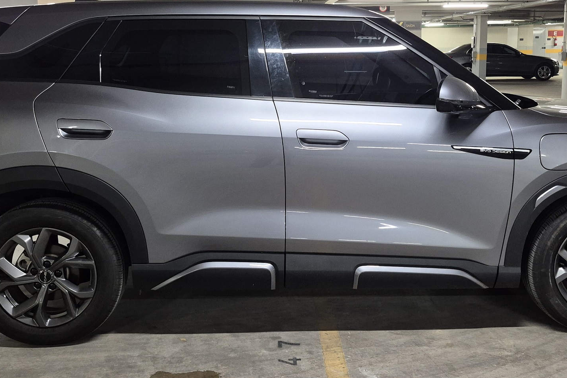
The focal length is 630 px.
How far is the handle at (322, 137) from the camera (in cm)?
288.7
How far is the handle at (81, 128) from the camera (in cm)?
284.4
